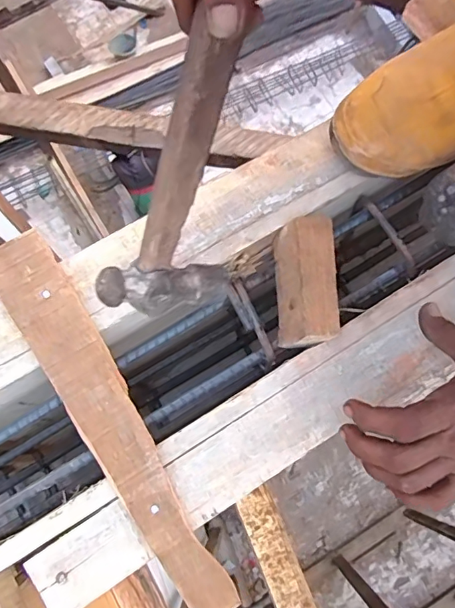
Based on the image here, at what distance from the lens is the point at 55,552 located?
0.363 meters

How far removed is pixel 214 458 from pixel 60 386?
0.439ft

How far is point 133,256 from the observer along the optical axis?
0.427 meters

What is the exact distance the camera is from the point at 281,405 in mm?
393

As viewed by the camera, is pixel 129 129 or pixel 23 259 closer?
pixel 23 259

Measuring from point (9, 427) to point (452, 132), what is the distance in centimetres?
44.4

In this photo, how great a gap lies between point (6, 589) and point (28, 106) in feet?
2.602

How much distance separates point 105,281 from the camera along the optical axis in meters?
0.329

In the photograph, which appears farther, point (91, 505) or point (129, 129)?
point (129, 129)

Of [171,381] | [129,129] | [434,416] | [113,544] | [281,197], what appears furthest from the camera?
[129,129]

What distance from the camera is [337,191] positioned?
445mm

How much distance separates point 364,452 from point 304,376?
0.086 m

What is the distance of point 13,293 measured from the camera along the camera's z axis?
399mm

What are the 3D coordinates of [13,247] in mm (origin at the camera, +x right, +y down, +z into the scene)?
(-177, -45, 410)

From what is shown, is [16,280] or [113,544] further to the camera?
[16,280]

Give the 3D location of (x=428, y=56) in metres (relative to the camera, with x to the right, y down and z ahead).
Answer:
(0.169, -0.205, 0.430)

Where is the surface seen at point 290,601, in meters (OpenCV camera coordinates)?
(0.088, 0.412, 0.640)

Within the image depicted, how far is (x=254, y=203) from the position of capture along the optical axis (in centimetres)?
44.4

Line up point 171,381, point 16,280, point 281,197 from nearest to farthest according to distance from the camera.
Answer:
1. point 16,280
2. point 281,197
3. point 171,381

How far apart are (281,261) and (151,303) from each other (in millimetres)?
140

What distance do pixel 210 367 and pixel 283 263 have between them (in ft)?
0.890

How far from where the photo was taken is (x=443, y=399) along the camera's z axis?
32.3 centimetres

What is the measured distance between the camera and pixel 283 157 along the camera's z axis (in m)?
0.458
